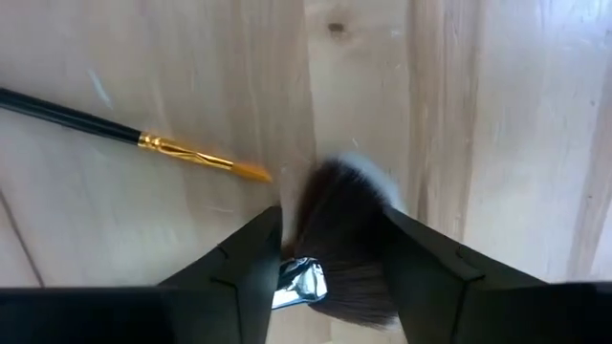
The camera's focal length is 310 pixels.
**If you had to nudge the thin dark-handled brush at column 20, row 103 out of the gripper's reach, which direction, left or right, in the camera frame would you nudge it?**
left

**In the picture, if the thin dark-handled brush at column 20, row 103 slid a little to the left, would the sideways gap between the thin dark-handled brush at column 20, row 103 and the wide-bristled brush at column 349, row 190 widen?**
yes

